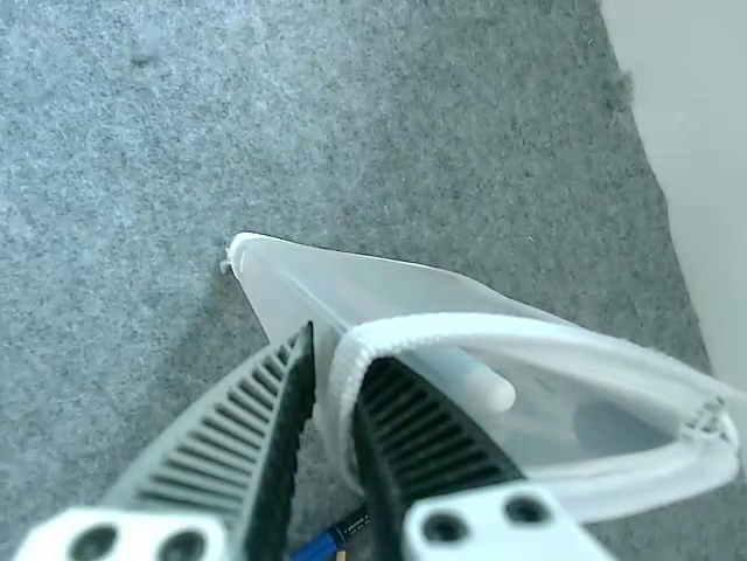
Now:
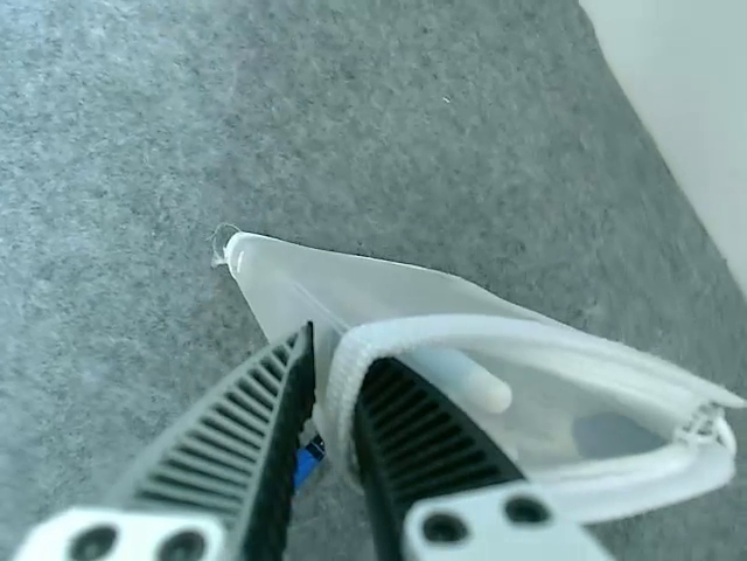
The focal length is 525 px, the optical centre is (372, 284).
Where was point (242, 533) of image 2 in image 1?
on the gripper
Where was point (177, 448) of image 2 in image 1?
on the gripper
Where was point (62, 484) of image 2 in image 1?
[99, 492]
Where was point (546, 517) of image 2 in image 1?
on the gripper
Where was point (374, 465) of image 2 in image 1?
on the gripper
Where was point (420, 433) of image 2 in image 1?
on the gripper
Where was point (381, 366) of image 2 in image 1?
on the gripper
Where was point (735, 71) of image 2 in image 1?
out of view
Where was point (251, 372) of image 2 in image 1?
on the gripper
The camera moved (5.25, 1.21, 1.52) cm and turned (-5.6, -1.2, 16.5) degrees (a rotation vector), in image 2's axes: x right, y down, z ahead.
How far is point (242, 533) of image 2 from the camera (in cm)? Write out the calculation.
In image 1: it moves with the camera, so can't triangulate
Depth by eye ≈ 7.5 cm
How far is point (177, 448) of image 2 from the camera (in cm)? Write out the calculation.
In image 1: it moves with the camera, so can't triangulate
Depth by eye ≈ 9.1 cm
